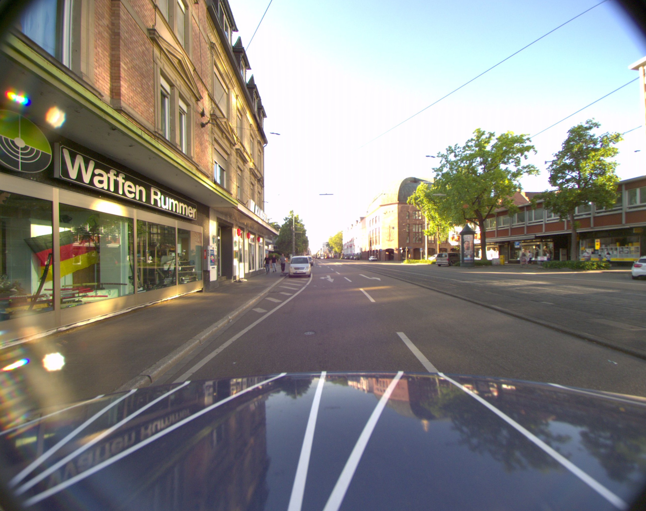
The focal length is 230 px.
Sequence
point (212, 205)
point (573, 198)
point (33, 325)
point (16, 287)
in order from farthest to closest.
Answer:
point (573, 198) > point (212, 205) > point (16, 287) > point (33, 325)

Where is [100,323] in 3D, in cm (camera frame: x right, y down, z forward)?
(-477, 140, 485)

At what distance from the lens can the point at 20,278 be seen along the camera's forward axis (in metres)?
4.29

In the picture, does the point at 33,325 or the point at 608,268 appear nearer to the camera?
the point at 33,325

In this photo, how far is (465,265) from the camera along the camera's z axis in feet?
91.3

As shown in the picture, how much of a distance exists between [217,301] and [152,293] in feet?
6.60

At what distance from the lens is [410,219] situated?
62962mm

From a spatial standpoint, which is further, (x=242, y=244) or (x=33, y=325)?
(x=242, y=244)

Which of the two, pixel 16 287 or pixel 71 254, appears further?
pixel 71 254

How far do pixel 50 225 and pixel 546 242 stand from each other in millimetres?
44681

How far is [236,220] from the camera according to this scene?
12.8m

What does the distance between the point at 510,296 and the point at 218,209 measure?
1188 cm

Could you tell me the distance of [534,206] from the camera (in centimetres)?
2419

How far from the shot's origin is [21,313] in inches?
161

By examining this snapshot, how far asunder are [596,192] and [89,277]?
33.6 meters

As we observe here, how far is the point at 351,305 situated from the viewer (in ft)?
24.8

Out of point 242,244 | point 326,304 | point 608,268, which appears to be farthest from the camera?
point 608,268

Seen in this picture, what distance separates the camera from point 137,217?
230 inches

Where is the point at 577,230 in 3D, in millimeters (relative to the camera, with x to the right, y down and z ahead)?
(27314, -2919, 24512)

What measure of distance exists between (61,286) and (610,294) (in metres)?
16.7

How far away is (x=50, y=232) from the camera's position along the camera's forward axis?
4738 millimetres

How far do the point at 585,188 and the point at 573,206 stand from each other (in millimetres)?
1813

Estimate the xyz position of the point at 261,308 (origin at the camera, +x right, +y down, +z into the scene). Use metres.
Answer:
(-2.08, 1.67, 7.54)
